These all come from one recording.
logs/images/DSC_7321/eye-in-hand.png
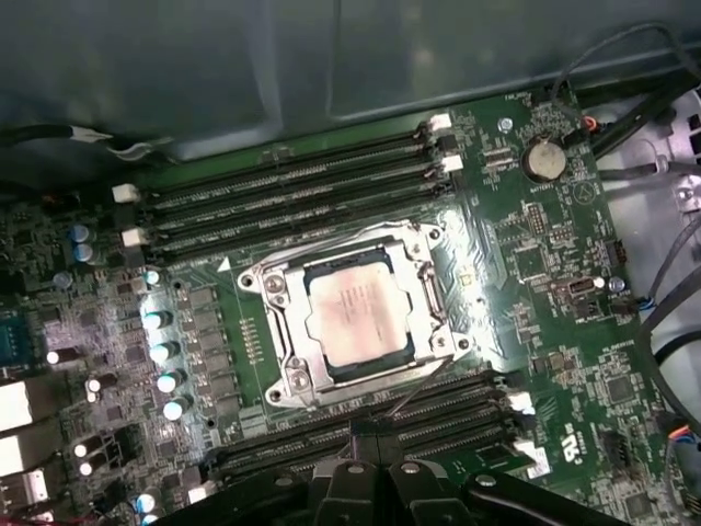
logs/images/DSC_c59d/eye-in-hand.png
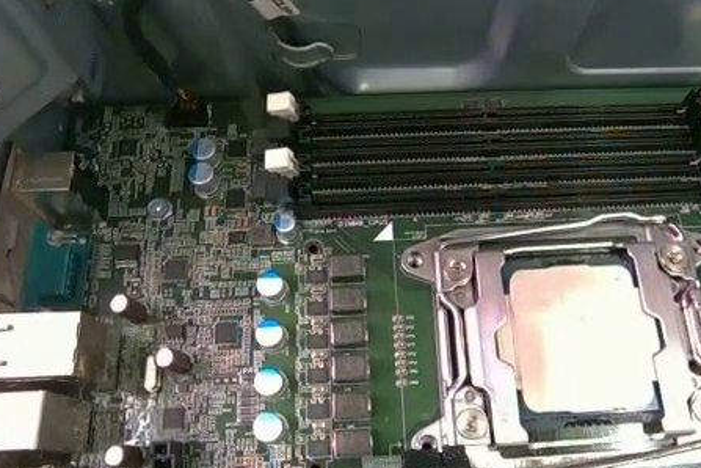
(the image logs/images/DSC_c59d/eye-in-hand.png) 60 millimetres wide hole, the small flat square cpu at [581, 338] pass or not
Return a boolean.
true
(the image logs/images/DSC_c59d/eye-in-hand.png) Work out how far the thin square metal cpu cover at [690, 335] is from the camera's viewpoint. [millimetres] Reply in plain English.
Roughly 188 millimetres.
